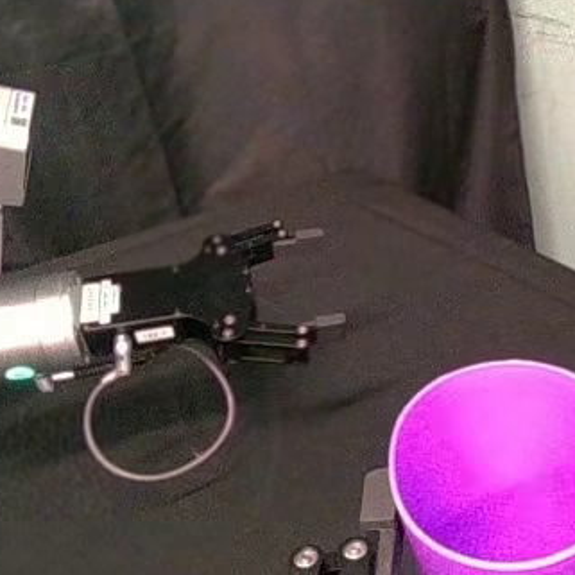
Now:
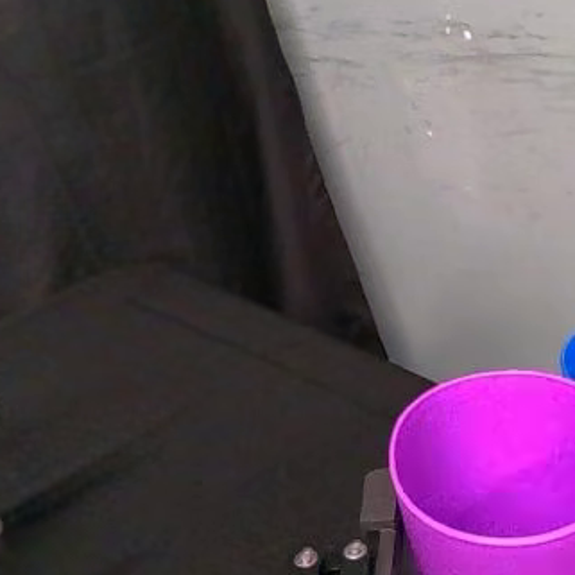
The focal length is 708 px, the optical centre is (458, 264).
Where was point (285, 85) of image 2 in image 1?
[495, 34]
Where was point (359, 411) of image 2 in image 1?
[563, 306]
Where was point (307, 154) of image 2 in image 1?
[502, 99]
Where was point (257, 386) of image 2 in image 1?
[473, 277]
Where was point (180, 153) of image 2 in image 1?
[400, 82]
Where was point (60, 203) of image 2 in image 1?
[302, 111]
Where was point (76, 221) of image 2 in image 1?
[311, 128]
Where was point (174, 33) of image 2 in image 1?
out of view
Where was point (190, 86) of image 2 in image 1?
[419, 25]
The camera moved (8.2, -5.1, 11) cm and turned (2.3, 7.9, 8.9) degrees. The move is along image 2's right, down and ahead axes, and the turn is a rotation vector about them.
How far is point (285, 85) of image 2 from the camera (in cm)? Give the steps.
Match in image 1: (495, 34)
Lens distortion: small
With the camera's turn undone = (495, 34) rotated by (-2.3, -7.9, -8.9) degrees = (364, 68)
Parallax in x = 364 - 285 = 79 px
Pixels from centre = 364 - 458 = -94 px
Depth = (focal length · move right - pixels from centre · move ahead) / parallax = (708 · 8.2 - (-94) · 11) / 79 = (5805.6 - (-1034)) / 79 = 6839.6 / 79 = 86.6 cm
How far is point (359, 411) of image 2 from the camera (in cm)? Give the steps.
Match in image 1: (563, 306)
Lens distortion: small
With the camera's turn undone = (563, 306) rotated by (-2.3, -7.9, -8.9) degrees = (473, 325)
Parallax in x = 473 - 359 = 114 px
Pixels from centre = 473 - 458 = 15 px
Depth = (focal length · move right - pixels from centre · move ahead) / parallax = (708 · 8.2 - 15 · 11) / 114 = (5805.6 - 165) / 114 = 5640.6 / 114 = 49.5 cm
